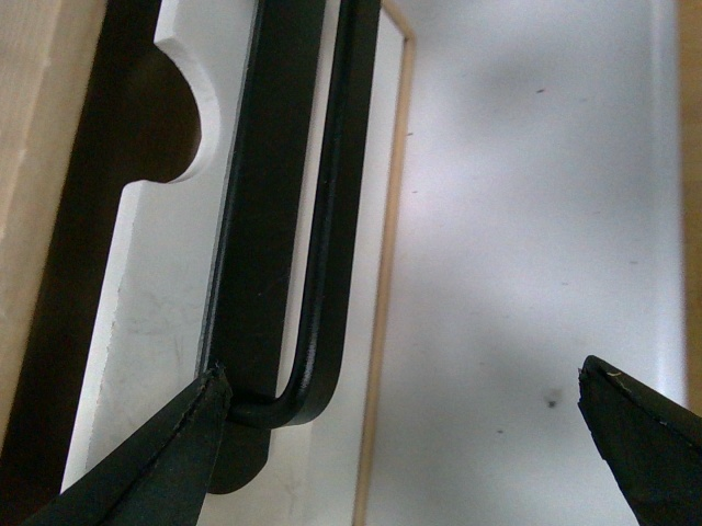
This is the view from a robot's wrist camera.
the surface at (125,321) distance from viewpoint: 10.8 centimeters.
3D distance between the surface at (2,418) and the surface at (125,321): 3.7 centimeters.
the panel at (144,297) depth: 11.2 centimeters.
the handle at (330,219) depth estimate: 11.7 centimeters.
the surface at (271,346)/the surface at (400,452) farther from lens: The surface at (400,452).
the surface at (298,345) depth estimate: 11.2 centimeters.
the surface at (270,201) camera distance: 13.7 centimeters.
